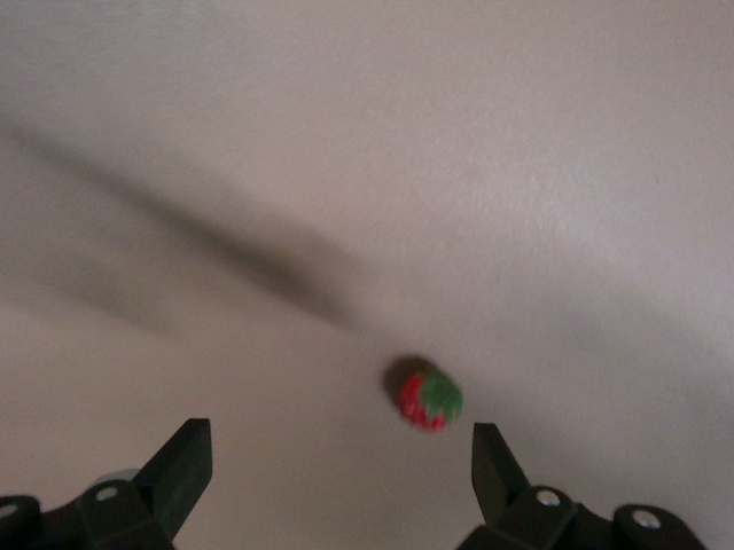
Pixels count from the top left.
1. Calculate the distance from the point at <255, 258> to the loose strawberry at <431, 398>. Use cm.
around 10.9 cm
2. Find the distance between the loose strawberry at <431, 398> and the camera. Use cm.
around 21.8 cm
3. Give an estimate of the distance between the point at <513, 69> and the point at <327, 488>. Use cm.
around 24.2 cm
4. what depth is the point at <710, 91> at
Use cm.
around 20.6 cm
